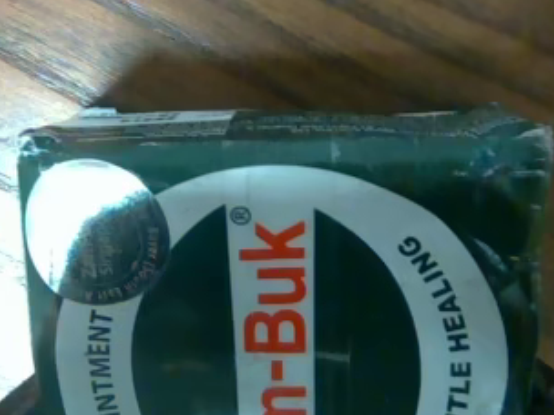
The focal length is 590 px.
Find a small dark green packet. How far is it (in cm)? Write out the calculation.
Location: (281, 264)
Opposite edges: (30, 308), (536, 308)
Apparent span = 536 - 30 = 506 px
Actual span ≈ 5.8 cm
Distance = focal length * actual span / apparent span = 590 * 5.8 / 506 = 6.8 cm
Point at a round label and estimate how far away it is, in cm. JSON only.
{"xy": [274, 201], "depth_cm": 6.5}
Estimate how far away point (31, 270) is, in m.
0.068
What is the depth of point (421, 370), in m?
0.068
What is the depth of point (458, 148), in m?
0.063
